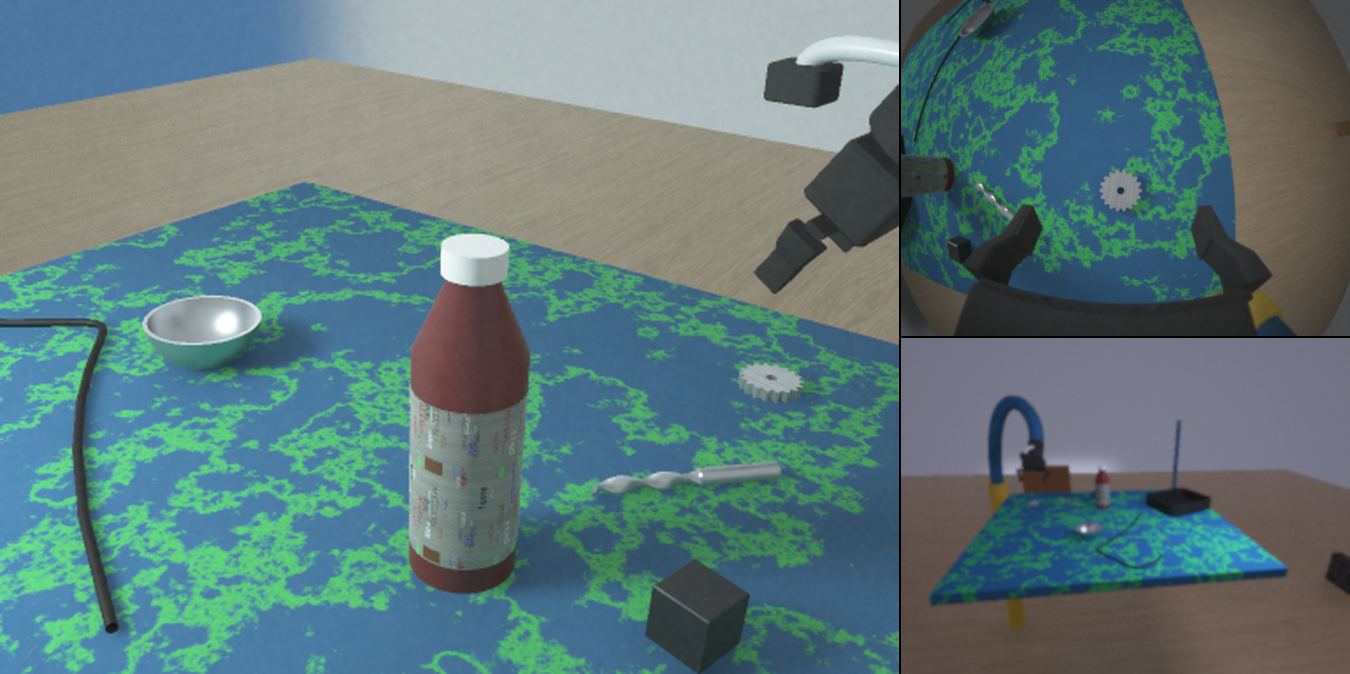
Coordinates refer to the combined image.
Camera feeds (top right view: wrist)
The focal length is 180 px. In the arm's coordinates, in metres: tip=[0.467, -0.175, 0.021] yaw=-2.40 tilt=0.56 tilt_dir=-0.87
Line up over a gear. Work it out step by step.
Gear: pixel (1117, 197)
Going straight down, the gripper lands at: (1119, 196)
Offset right in the image ≈ -0.002 m
Offset up in the image ≈ -0.001 m
Image right, in the arm's axes = (cos(yaw), sin(yaw)) = (cos(-2.40), sin(-2.40)) = (-0.737, -0.675)
Image up, in the arm's axes = (-sin(yaw), cos(yaw)) = (0.675, -0.737)
Move = offset right × image right + offset up × image up = -0.002 × (-0.737, -0.675) + (-0.001) × (0.675, -0.737) = (0.001, 0.002) m
New position = tip + move = (0.467, -0.175) + (0.001, 0.002) = (0.468, -0.173) m
Distance to move = √(0.001² + 0.002²) = 0.002 m
Lined up to begin with (within 0.02 m)? 0.002 < 0.02, so yes
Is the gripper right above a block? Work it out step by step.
Block: pixel (959, 249)
Going straight down, the gripper lands at: (1119, 196)
Offset right in the image ≈ -0.238 m
Offset up in the image ≈ -0.082 m
Image right, in the arm's axes = (cos(yaw), sin(yaw)) = (cos(-2.40), sin(-2.40)) = (-0.737, -0.675)
Image up, in the arm's axes = (-sin(yaw), cos(yaw)) = (0.675, -0.737)
Move = offset right × image right + offset up × image up = -0.238 × (-0.737, -0.675) + (-0.082) × (0.675, -0.737) = (0.120, 0.221) m
New position = tip + move = (0.467, -0.175) + (0.120, 0.221) = (0.587, 0.046) m
Distance to move = √(0.120² + 0.221²) = 0.251 m
Lined up (within 0.02 m)? 0.251 ≥ 0.02, so no
